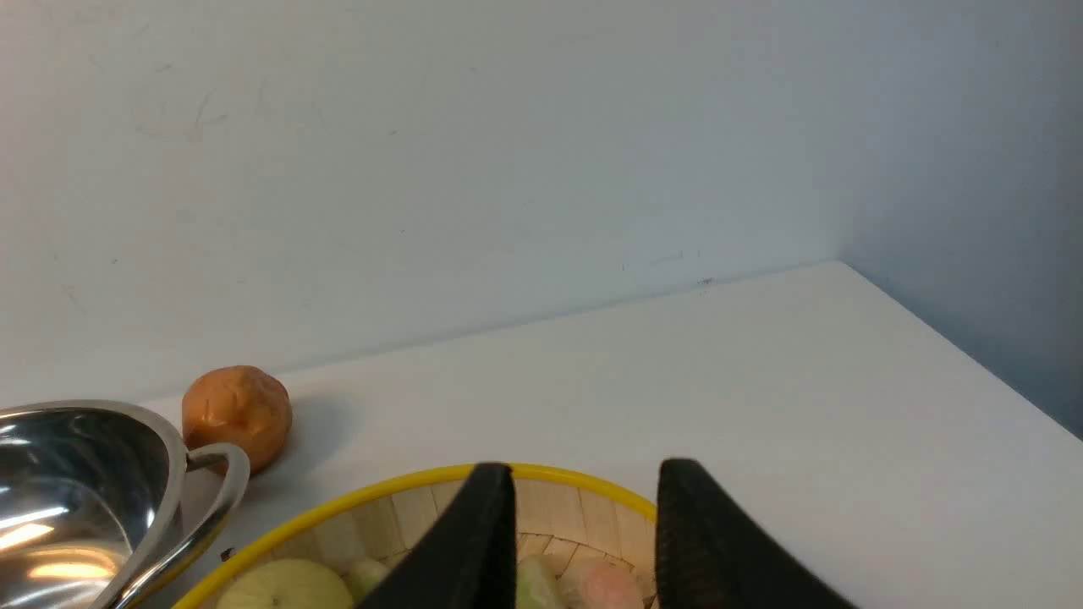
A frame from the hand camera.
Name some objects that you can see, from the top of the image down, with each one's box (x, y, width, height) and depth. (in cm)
- metal bowl: [0, 400, 249, 209], 44.5 cm
- yellow rimmed basket: [174, 464, 483, 145], 35.2 cm

